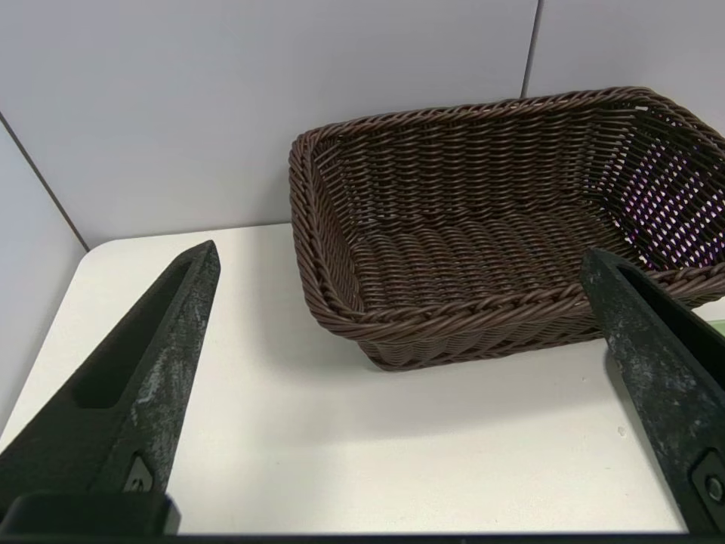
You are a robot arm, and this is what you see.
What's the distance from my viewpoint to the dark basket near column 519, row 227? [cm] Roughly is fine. About 42 centimetres.
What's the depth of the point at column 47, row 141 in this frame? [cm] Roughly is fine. About 38 centimetres.
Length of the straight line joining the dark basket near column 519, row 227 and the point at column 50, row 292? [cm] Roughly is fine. About 40 centimetres.
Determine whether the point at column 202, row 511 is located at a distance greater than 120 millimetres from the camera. Yes.
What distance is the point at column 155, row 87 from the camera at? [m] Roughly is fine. About 0.36 metres.
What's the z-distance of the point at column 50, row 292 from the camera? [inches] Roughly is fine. About 16 inches.
